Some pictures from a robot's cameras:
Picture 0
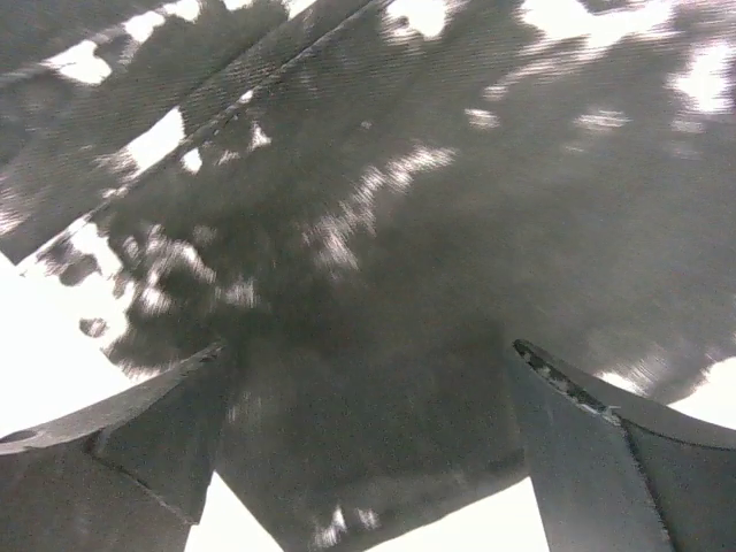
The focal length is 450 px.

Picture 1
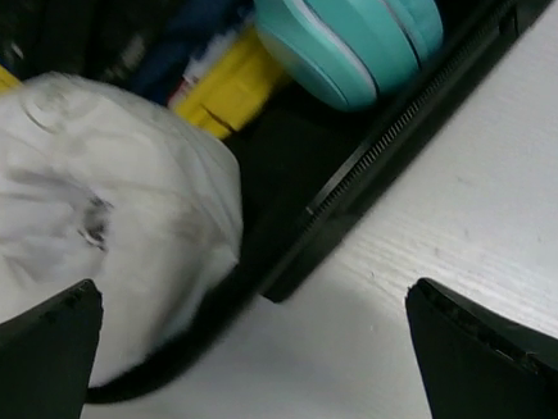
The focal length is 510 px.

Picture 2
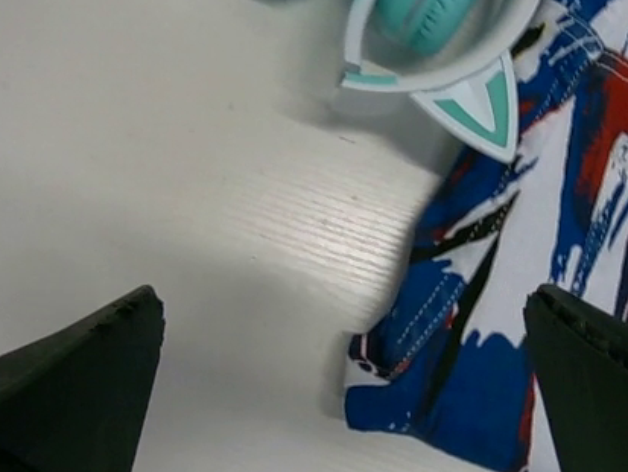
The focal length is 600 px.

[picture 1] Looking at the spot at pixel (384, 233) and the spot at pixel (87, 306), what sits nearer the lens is the spot at pixel (87, 306).
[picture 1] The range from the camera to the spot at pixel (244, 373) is 29.8 cm.
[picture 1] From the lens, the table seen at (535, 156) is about 29.3 cm away.
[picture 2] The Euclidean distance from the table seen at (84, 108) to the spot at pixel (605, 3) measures 25.7 cm.
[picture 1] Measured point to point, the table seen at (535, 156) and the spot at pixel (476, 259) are 6.8 cm apart.
